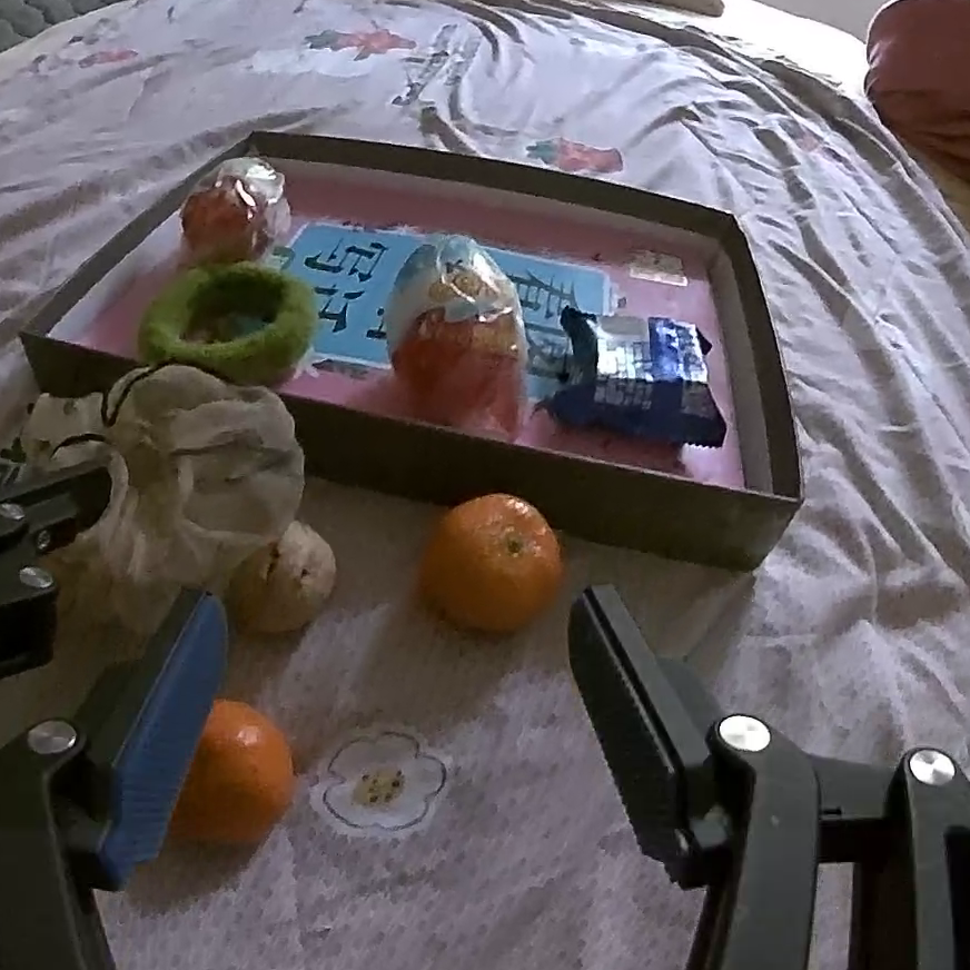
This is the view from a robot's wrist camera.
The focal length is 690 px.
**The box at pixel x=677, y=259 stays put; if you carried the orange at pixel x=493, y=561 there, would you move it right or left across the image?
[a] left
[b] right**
b

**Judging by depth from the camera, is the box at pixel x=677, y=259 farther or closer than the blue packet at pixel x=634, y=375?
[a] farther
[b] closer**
a

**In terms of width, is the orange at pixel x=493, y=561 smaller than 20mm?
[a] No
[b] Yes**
a

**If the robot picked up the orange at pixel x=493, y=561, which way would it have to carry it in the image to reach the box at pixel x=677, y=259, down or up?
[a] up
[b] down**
a

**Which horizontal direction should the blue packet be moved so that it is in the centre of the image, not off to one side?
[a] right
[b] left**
b

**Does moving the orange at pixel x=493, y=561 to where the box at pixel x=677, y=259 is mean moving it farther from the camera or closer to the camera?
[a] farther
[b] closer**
a

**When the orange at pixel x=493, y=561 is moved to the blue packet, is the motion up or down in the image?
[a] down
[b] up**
b

